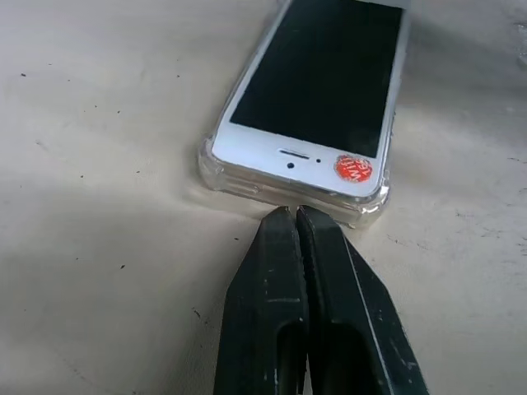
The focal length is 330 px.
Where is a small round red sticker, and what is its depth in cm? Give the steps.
Location: (352, 169)
Edges: (335, 165), (371, 173)
Span in pixels = √((371 − 335)² + (173 − 165)²) = 37 px
Physical span ≈ 1.1 cm
Depth = focal length × physical span ÷ span in pixels = 330 × 1.1 ÷ 37 = 9.8 cm
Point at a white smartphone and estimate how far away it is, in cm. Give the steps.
Location: (306, 119)
Edges: (246, 69), (395, 101)
Span in pixels = √((395 − 246)² + (101 − 69)²) = 152 px
Physical span ≈ 5.6 cm
Depth = focal length × physical span ÷ span in pixels = 330 × 5.6 ÷ 152 = 12.2 cm
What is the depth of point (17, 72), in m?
0.12
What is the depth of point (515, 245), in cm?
10.2
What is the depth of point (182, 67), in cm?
13.4
